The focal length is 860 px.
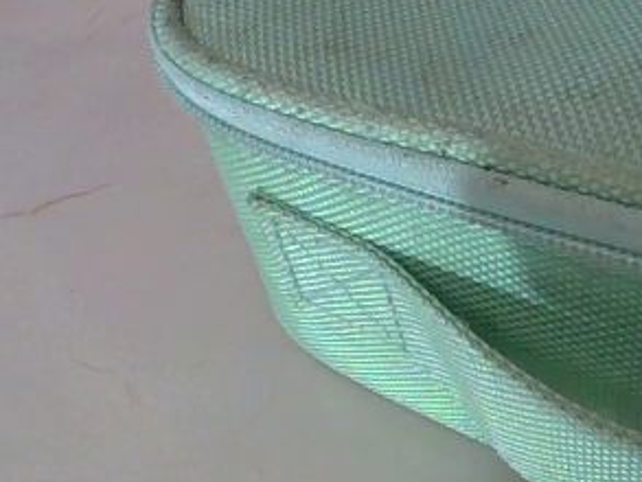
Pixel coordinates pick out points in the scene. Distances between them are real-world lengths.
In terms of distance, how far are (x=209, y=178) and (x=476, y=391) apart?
14.5cm

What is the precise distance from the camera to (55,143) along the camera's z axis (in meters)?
0.29

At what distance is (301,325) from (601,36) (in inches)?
3.76

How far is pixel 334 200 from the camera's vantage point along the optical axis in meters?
0.15

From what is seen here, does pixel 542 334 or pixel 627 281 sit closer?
pixel 627 281

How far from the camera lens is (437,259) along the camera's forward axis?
13.8cm

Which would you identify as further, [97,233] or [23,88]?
[23,88]

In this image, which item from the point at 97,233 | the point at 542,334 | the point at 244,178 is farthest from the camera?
the point at 97,233

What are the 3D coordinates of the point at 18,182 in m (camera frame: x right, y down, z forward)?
(-0.094, -0.018, 0.284)

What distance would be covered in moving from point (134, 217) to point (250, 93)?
0.13 metres

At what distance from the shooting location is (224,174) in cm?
16.6

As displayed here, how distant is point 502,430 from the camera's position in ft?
0.46

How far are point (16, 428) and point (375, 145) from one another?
13.7 centimetres

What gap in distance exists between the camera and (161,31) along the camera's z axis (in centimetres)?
14.9

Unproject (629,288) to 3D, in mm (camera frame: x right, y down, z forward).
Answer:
(43, 6, 116)

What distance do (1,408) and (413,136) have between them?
148mm

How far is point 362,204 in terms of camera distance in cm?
14.0

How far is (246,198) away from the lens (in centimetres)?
16.4

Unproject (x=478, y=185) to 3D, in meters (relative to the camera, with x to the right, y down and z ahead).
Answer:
(0.022, -0.008, 0.116)

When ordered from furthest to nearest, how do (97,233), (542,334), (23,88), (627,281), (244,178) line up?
1. (23,88)
2. (97,233)
3. (244,178)
4. (542,334)
5. (627,281)

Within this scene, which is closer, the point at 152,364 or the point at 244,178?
the point at 244,178

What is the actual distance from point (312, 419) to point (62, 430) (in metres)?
0.06

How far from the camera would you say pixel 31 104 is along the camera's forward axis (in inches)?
12.31
